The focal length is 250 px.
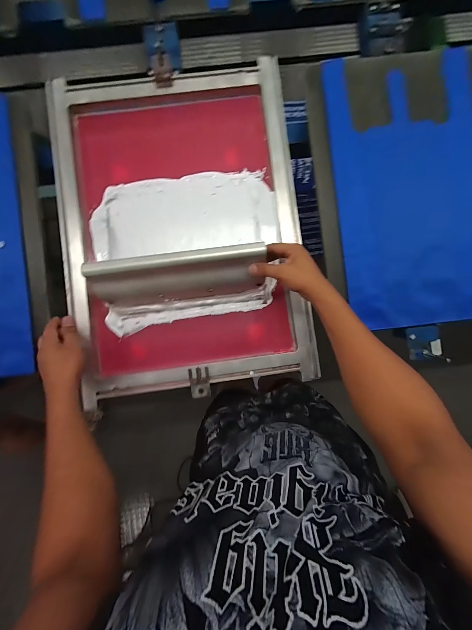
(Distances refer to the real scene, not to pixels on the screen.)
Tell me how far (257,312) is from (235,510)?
34.1 centimetres

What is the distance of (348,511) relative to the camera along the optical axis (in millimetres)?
239

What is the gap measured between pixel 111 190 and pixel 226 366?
44.0 cm

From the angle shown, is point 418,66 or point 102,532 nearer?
point 102,532

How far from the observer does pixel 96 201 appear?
20.99 inches

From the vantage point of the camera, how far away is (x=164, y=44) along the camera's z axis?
0.534 meters

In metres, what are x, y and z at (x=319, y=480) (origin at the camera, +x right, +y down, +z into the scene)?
(0.095, 0.186, 0.301)

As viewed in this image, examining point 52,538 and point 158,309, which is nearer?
point 52,538

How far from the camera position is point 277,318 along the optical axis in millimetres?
539

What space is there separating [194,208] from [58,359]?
37.9 centimetres

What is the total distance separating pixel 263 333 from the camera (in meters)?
0.540

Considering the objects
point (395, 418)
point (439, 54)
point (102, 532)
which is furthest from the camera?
point (439, 54)

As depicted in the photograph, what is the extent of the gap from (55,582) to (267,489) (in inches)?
10.21

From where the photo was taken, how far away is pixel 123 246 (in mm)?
523

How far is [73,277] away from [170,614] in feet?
1.677

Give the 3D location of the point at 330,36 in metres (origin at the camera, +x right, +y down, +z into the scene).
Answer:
(0.466, -1.376, 1.169)

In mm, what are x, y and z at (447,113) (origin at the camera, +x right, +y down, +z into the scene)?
(467, -447, 532)

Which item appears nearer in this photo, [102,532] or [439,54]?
[102,532]

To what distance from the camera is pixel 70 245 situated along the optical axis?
51.0 cm

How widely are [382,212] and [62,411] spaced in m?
0.704

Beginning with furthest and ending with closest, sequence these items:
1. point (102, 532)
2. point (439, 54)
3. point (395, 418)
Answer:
point (439, 54)
point (102, 532)
point (395, 418)

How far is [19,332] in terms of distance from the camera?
64.4cm

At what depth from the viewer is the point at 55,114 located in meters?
0.511
